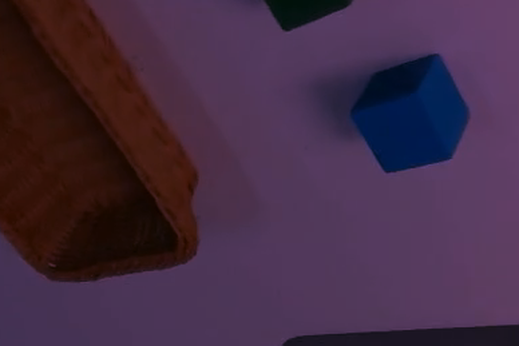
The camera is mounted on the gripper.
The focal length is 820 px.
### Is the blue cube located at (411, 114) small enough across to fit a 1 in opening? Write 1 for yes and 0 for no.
0

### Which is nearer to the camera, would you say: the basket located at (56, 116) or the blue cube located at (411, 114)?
The blue cube is closest.

